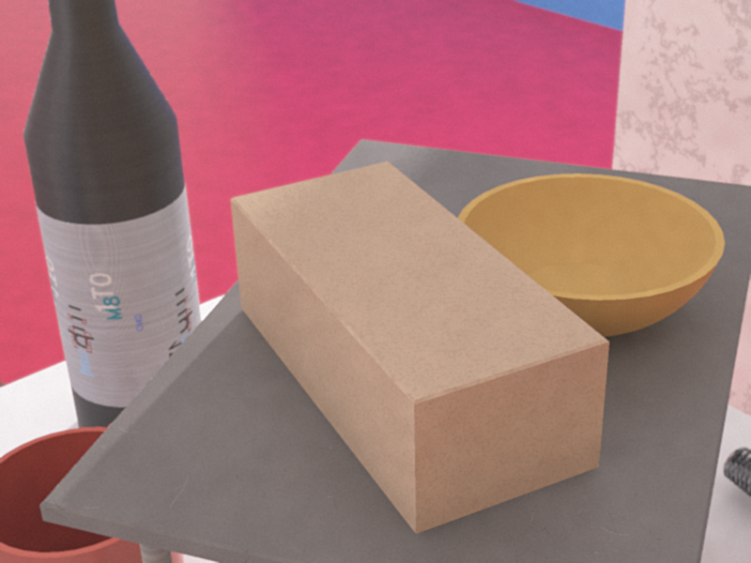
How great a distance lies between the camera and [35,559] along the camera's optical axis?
1.564ft

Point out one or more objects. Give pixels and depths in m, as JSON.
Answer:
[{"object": "box", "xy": [420, 342], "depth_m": 0.351}]

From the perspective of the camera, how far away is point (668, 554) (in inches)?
13.41

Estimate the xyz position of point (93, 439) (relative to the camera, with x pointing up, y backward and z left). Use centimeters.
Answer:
(-7.2, -54.8, 12.8)

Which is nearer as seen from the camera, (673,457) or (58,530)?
(673,457)

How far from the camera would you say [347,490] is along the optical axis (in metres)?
0.368

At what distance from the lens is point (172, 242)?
0.616 m

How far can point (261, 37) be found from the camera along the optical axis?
410.6 cm

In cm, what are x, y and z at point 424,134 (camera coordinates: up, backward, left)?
(40.8, -336.3, -13.7)

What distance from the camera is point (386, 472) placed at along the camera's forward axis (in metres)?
0.359

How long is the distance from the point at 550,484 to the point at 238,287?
16.3cm

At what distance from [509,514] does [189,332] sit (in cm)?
32.6

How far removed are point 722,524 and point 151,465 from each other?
344 millimetres

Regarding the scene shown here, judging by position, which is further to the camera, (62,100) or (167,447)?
(62,100)

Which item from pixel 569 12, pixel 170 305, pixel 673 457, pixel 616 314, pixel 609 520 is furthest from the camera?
pixel 569 12

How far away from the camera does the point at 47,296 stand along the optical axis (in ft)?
8.728

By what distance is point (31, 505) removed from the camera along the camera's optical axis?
0.551 meters

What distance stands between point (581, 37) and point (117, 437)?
380.2cm
